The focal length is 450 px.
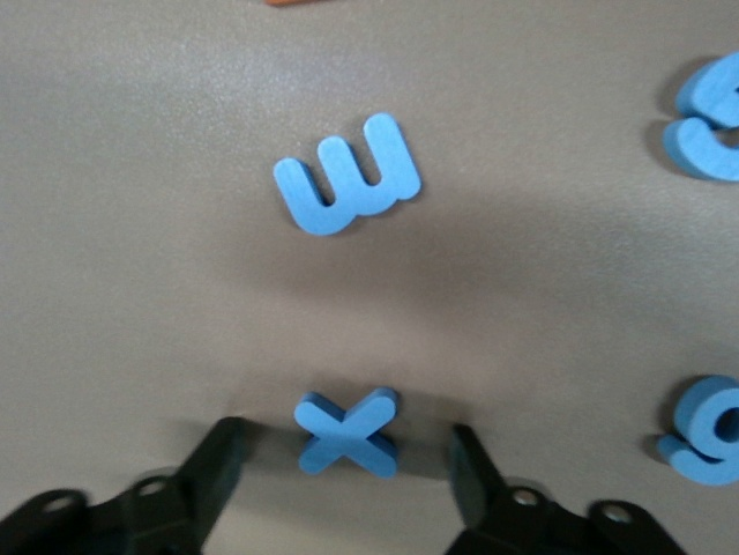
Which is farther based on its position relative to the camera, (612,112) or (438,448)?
(438,448)

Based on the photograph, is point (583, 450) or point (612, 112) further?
point (583, 450)

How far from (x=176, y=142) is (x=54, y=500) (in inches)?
3.87

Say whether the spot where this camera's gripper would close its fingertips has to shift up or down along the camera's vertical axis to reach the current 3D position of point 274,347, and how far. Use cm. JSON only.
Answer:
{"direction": "up", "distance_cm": 4.2}

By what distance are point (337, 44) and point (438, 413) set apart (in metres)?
0.11

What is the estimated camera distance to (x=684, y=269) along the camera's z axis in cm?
13.1

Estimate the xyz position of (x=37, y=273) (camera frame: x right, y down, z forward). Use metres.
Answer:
(-0.105, -0.003, 0.139)

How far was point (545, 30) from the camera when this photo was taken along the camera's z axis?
11.8 cm

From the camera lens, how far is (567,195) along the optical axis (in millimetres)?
127

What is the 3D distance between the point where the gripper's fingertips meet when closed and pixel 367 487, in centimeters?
1.7

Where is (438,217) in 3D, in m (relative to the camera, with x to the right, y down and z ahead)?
(0.019, -0.019, 0.130)

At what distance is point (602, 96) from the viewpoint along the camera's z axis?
0.12 m

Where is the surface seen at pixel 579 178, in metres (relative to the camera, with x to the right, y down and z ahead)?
(0.058, -0.029, 0.126)

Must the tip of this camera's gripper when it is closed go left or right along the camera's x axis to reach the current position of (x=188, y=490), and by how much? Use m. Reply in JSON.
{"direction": "left", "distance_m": 0.040}

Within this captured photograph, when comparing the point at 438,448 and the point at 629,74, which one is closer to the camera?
the point at 629,74

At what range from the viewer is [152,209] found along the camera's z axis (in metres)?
0.13

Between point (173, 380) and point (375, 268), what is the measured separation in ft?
0.25

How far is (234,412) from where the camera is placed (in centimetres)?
14.7

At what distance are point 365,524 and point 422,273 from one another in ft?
0.30

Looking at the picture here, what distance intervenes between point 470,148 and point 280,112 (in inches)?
2.15

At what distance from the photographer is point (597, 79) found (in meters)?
0.12

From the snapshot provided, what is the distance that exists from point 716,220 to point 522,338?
6.4cm

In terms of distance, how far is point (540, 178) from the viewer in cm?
12.6

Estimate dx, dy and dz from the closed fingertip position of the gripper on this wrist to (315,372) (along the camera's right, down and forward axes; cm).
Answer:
(-0.8, -3.3, -2.1)

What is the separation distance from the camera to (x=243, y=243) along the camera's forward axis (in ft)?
0.44
